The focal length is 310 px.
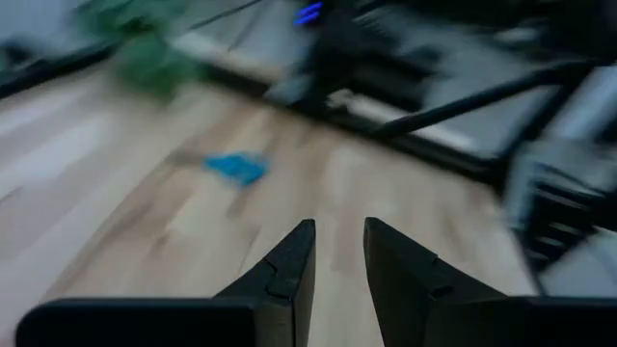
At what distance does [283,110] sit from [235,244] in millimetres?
314

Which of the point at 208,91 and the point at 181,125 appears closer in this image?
the point at 181,125

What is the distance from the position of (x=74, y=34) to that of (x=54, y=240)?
32.1cm

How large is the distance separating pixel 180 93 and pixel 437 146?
471 mm

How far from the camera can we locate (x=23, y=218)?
0.279 m

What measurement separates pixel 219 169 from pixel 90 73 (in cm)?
28.3

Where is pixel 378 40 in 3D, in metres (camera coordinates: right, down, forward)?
(0.202, -0.412, 0.937)

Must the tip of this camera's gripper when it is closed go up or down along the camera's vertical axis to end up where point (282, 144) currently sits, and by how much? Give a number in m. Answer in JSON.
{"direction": "up", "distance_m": 0.070}

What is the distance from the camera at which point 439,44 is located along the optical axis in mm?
1007

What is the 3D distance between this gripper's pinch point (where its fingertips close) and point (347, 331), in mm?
217

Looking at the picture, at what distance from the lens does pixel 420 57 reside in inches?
36.90

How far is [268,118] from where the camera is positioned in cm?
53.6

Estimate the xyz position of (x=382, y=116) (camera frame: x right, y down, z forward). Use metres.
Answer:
(0.145, -0.124, 0.638)

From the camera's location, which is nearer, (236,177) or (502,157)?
(236,177)

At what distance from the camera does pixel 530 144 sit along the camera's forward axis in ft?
1.696

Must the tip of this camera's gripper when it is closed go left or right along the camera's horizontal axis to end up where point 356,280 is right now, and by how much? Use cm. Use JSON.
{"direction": "right", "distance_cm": 3.8}

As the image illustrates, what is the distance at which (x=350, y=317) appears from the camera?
298 millimetres

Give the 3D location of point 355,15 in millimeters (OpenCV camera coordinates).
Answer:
(71, -259, 500)

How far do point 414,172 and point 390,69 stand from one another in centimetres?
53.0

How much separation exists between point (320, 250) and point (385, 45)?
0.777 meters

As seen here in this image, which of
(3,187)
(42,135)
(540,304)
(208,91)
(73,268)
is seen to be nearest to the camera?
(540,304)

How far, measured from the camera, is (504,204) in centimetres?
52.6

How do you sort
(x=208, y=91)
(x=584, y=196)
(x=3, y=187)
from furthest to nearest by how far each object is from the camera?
(x=584, y=196)
(x=208, y=91)
(x=3, y=187)

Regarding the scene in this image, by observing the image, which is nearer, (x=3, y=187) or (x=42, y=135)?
(x=3, y=187)

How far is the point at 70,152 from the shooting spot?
352 millimetres

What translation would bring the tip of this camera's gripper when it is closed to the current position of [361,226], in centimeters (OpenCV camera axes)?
(5.4, 4.4, 29.1)

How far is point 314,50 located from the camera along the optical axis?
19.78 inches
